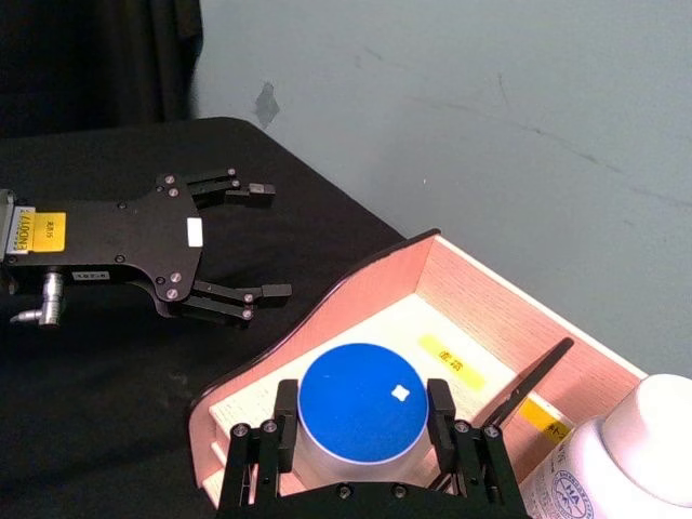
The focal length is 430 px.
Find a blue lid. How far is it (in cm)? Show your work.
Location: (361, 397)
Endpoints: (298, 403), (426, 403)
Size in the image = 426 - 298 = 128 px
Real size: about 4.5 cm
Distance = focal length * real size / size in the image = 430 * 4.5 / 128 = 15.1 cm
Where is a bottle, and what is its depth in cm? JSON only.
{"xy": [623, 465], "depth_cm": 14.2}
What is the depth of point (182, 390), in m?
0.323
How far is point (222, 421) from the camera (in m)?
0.222
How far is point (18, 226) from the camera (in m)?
0.222
